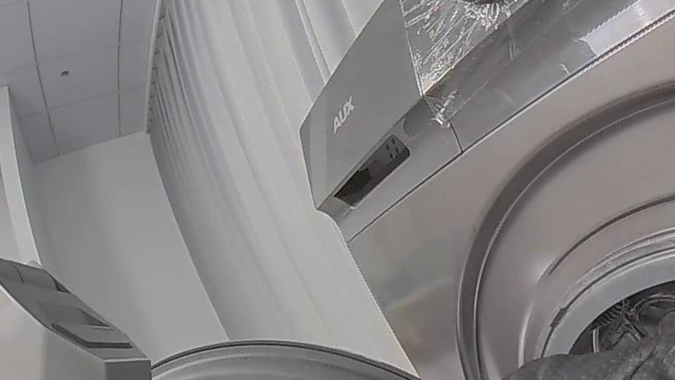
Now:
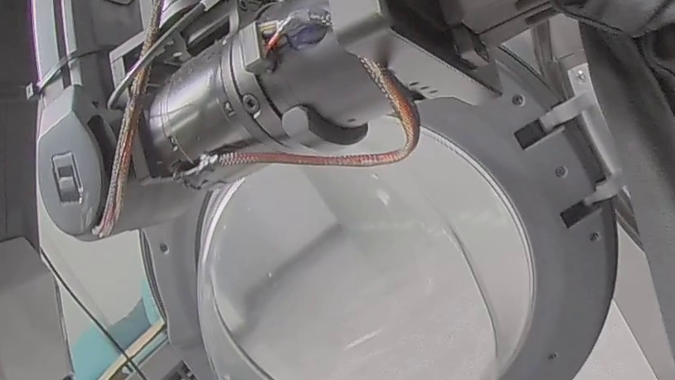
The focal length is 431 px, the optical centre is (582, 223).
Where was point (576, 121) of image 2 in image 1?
out of view
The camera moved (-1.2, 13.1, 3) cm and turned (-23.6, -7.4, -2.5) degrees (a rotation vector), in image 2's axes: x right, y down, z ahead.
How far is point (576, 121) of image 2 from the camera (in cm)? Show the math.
Match in image 1: out of view, so can't triangulate
Depth by eye ≈ 37.1 cm
